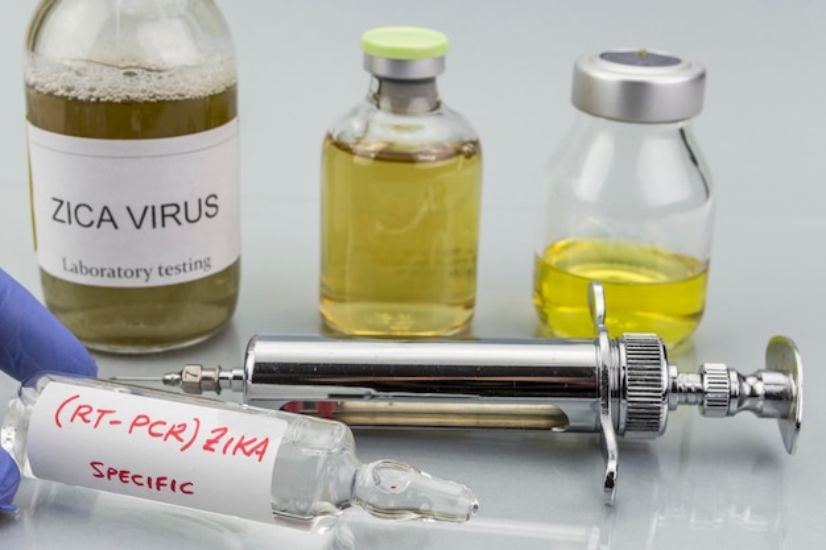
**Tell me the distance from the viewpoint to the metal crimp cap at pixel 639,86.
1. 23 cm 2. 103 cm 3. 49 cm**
3.

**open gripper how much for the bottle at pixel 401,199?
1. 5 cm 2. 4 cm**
2.

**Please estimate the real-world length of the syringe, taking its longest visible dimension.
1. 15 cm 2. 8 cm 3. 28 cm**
1.

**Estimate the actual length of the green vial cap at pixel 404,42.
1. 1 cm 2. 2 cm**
2.

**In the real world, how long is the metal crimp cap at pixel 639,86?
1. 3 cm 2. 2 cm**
1.

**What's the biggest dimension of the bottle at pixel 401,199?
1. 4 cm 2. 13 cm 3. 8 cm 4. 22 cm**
3.

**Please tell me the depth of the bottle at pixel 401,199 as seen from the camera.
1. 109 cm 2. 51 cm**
2.

